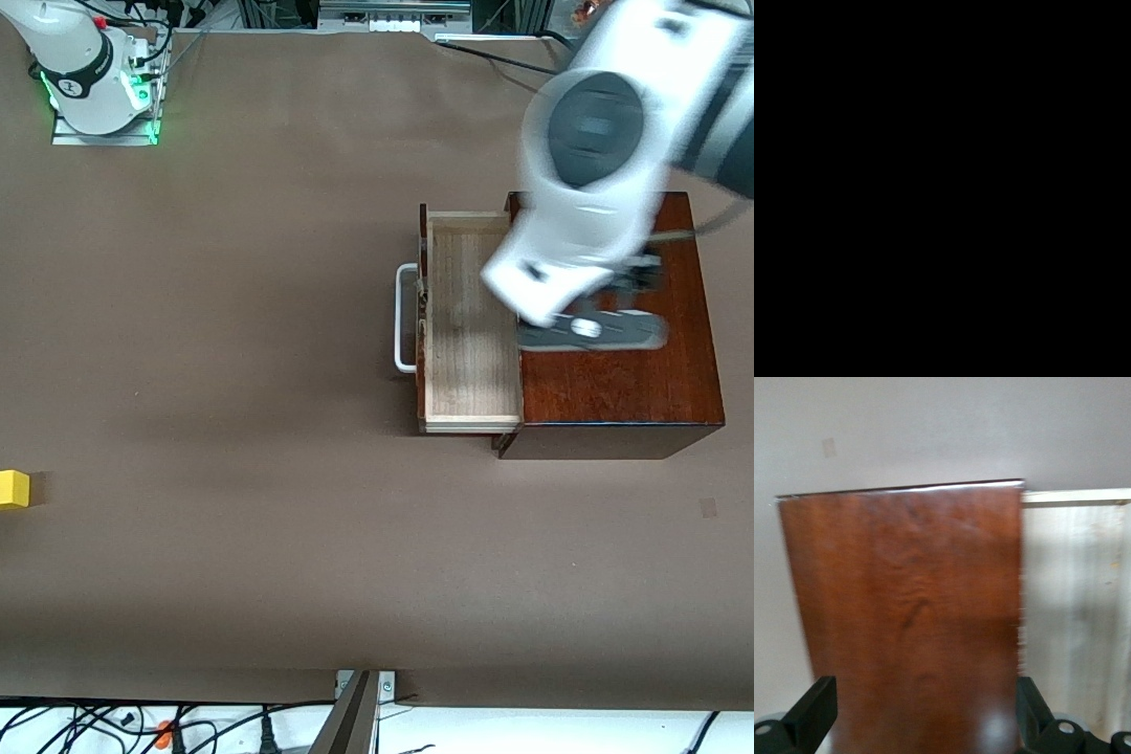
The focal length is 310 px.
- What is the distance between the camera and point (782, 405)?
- About 0.515 metres.
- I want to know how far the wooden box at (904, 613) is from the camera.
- About 0.326 metres.
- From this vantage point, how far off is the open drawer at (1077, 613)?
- About 0.362 metres.
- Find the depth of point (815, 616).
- About 0.354 metres.
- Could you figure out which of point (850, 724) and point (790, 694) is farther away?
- Point (790, 694).
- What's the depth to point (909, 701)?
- About 0.355 metres.
